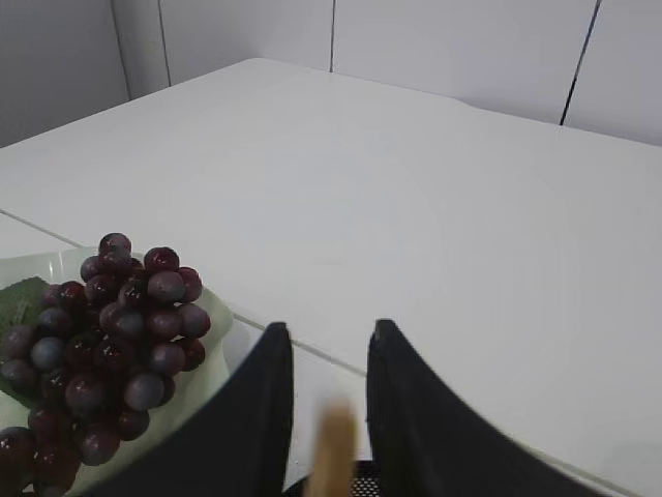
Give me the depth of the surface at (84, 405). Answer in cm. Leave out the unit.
24.1

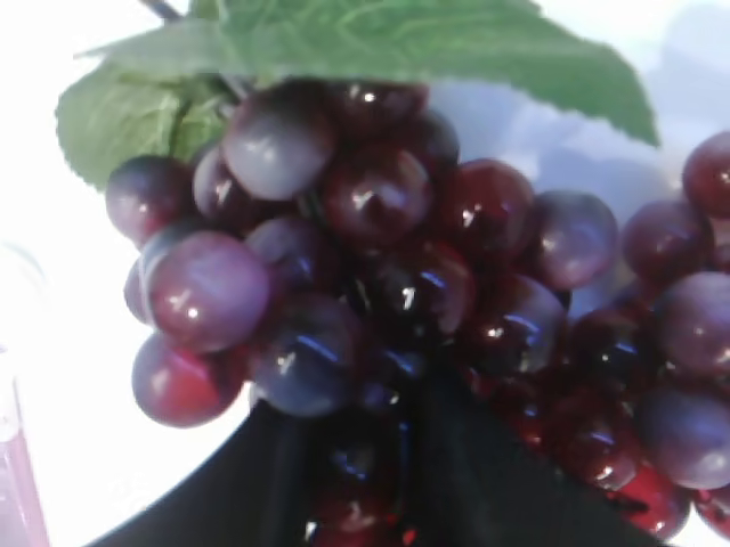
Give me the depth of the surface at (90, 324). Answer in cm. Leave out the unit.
14.5

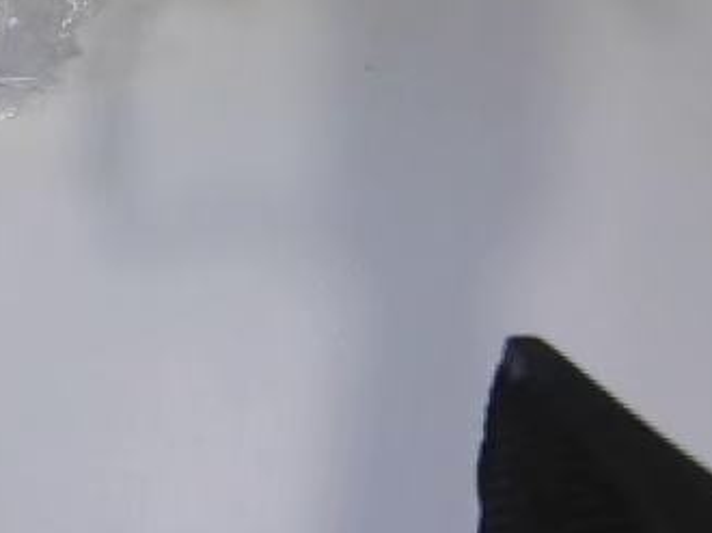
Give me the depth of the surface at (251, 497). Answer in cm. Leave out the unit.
37.1

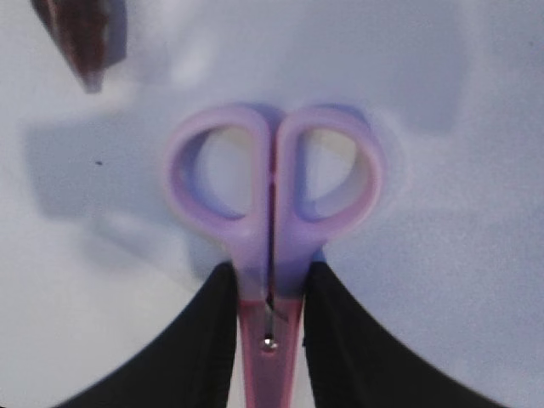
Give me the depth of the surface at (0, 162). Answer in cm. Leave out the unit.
10.6

